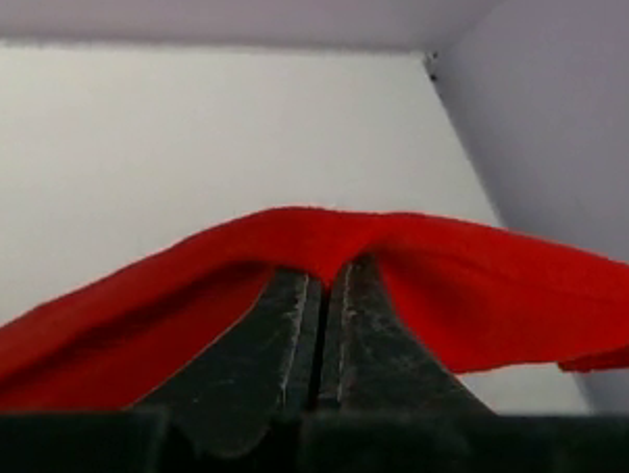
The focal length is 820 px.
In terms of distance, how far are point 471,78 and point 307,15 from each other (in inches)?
11.13

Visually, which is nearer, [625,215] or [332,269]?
[332,269]

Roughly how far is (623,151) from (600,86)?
7.7cm

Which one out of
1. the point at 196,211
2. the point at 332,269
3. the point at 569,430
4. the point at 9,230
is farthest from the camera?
the point at 196,211

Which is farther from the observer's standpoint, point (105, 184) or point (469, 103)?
point (469, 103)

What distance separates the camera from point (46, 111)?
2.190ft

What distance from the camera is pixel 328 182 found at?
816 millimetres

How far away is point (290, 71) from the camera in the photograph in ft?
2.818

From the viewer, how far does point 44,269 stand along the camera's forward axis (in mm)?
608

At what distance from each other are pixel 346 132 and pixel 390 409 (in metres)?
0.799

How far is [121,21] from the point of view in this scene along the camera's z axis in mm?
713

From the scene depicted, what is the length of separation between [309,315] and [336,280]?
0.017 meters

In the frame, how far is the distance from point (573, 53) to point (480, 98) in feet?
0.465

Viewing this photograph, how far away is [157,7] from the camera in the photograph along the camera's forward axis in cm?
71.3

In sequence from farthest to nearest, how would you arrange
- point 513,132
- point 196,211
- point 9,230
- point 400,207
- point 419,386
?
1. point 513,132
2. point 400,207
3. point 196,211
4. point 9,230
5. point 419,386

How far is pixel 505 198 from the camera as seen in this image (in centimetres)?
99.9

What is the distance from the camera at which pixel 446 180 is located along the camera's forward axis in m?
0.927

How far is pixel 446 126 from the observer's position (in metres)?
0.975

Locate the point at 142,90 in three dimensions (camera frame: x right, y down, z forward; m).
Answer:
(-0.153, -0.131, 0.733)

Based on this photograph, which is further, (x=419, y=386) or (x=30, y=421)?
(x=419, y=386)

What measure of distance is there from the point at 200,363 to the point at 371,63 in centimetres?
88.6

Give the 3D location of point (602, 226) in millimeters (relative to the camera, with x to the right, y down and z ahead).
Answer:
(327, -12, 906)

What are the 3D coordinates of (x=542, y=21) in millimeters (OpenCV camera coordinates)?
(269, -252, 928)
